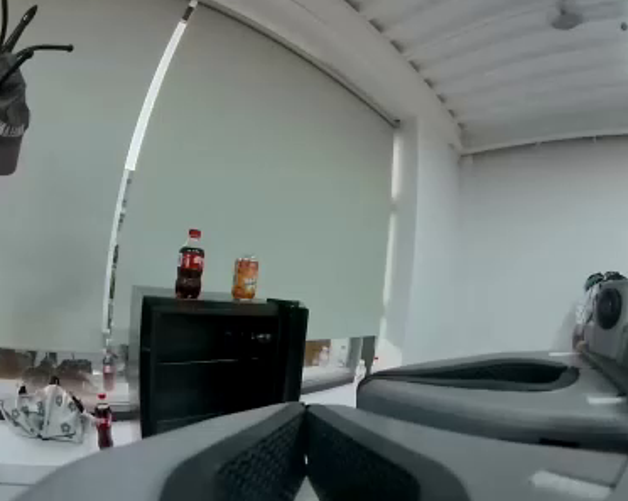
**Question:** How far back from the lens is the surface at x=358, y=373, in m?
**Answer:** 1.882m.

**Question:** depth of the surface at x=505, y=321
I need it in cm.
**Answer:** 212.9cm.

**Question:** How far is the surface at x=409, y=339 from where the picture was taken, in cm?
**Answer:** 186.8cm.

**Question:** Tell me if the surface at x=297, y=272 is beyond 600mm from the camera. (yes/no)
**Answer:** Yes.

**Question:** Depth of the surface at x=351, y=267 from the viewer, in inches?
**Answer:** 67.8in.

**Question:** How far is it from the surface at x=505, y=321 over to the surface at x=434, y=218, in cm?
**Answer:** 126.7cm.

